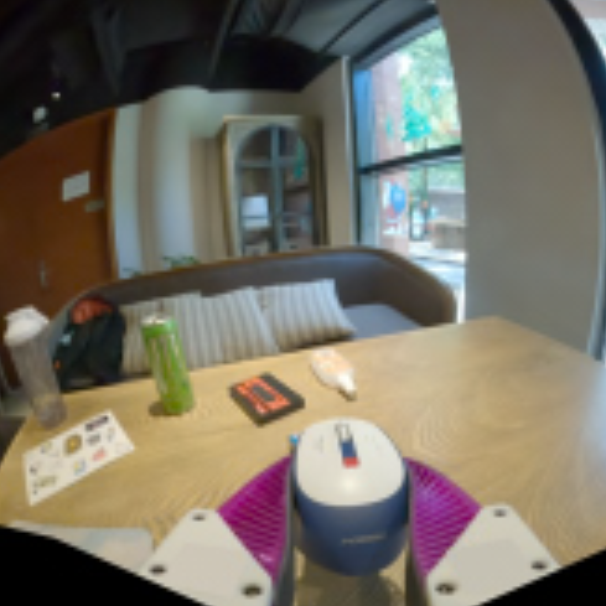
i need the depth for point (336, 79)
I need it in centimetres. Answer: roughly 229.6 centimetres
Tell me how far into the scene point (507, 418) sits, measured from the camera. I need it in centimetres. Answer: roughly 36.2 centimetres
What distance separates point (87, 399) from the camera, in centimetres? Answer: roughly 52.9 centimetres
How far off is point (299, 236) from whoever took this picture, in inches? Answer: roughly 110.3 inches
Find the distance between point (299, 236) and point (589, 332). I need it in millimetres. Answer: roughly 2342 millimetres
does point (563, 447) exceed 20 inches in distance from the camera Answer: no
